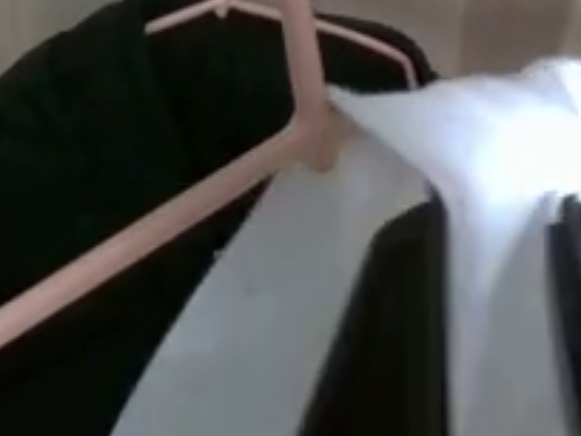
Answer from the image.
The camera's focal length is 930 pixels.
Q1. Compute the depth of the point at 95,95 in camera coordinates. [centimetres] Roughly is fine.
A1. 40

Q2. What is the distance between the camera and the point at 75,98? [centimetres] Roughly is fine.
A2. 40

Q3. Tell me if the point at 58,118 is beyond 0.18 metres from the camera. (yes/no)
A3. yes

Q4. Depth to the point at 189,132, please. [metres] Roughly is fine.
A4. 0.43

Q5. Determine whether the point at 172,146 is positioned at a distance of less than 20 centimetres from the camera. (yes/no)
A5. no

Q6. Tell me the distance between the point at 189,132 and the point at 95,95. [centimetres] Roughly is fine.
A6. 5

